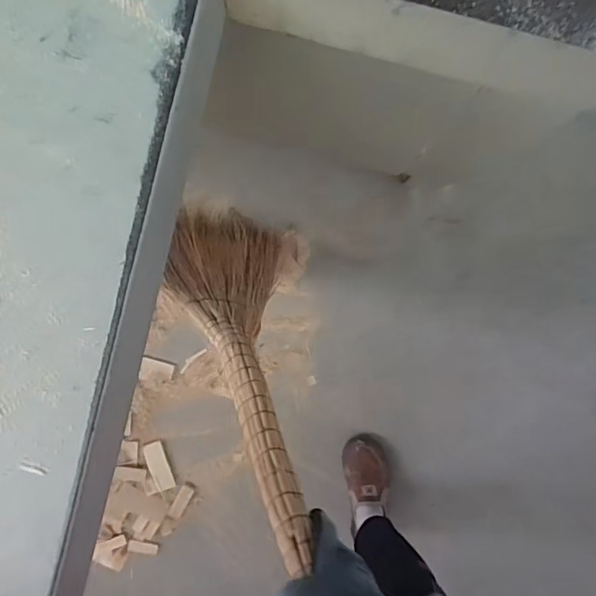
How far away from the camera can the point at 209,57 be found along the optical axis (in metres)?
0.34

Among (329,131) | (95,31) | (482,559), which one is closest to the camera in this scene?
(95,31)

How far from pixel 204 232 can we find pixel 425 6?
79.1 cm

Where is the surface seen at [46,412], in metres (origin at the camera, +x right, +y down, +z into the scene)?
(-0.146, 0.067, 0.295)

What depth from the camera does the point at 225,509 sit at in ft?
3.50

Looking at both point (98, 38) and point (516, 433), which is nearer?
point (98, 38)

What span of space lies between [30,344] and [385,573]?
753mm

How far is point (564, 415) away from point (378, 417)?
40.6 cm

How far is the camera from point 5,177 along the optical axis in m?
0.29

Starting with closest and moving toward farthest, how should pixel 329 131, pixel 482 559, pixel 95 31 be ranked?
pixel 95 31
pixel 329 131
pixel 482 559

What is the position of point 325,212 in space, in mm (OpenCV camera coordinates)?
(57, -181, 1074)

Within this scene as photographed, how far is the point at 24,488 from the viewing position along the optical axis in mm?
295

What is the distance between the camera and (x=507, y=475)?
3.765 ft

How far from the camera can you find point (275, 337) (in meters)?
1.08

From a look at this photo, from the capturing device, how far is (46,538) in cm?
29.6

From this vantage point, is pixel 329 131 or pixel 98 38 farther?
pixel 329 131

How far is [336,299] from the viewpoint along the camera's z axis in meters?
1.11

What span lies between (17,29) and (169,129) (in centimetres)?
10.3

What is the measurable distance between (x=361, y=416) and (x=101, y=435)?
2.841 ft

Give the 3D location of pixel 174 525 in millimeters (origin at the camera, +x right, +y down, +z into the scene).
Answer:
(-257, 474, 1061)

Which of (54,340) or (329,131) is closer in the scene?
(54,340)

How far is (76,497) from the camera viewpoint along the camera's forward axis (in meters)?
0.30

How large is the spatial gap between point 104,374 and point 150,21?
206 millimetres
